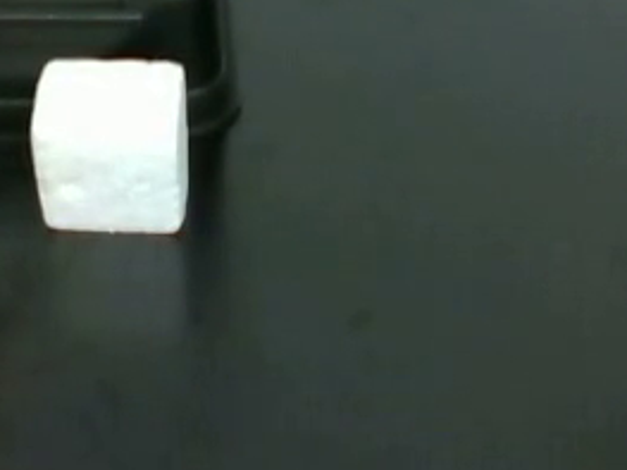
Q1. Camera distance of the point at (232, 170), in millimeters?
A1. I'd say 391 millimeters.

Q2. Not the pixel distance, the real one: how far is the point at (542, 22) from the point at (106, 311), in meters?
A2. Around 0.183 meters.

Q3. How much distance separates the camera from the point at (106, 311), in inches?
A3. Close to 13.7 inches.

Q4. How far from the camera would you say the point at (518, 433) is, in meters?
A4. I'd say 0.330 meters.

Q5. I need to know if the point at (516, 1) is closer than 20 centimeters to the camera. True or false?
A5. false

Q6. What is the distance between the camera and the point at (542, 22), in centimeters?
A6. Looks like 45.5 centimeters.

